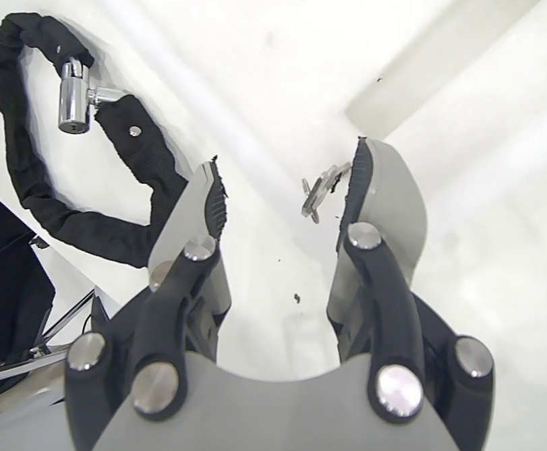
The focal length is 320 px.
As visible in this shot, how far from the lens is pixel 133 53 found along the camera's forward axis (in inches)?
8.70

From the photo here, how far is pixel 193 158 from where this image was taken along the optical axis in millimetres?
234

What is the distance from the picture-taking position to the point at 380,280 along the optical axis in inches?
3.17

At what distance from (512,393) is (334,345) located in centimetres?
11.3

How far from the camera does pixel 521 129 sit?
0.391 ft

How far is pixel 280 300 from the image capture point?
0.25 meters

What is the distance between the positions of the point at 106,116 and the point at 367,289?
0.715 feet

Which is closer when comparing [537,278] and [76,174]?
[537,278]

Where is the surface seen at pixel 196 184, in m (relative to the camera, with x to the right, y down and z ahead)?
(-0.028, -0.014, 0.116)

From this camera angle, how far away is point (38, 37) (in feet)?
0.75

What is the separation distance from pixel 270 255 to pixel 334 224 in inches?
2.21

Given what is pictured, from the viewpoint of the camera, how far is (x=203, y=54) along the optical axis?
6.62 inches

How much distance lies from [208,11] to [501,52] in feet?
0.46

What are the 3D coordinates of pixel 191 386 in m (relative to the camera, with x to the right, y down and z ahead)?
(-0.016, 0.030, 0.067)

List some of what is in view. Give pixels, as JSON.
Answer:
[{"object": "small metal key", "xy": [318, 191]}]

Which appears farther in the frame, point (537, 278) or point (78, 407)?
point (537, 278)

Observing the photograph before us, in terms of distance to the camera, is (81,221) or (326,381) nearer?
(326,381)

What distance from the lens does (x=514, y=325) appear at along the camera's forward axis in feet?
0.61
